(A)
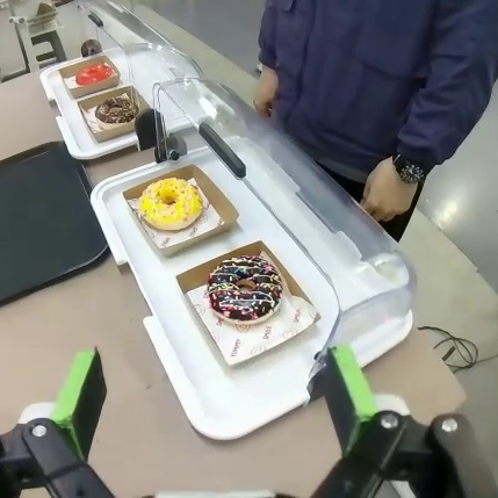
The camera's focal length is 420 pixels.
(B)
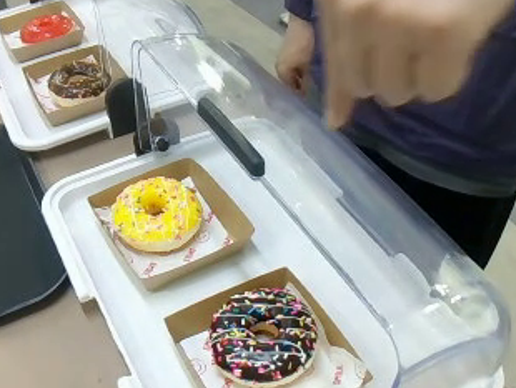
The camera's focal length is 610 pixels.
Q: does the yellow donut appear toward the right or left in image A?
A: left
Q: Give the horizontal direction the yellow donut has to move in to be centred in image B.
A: right
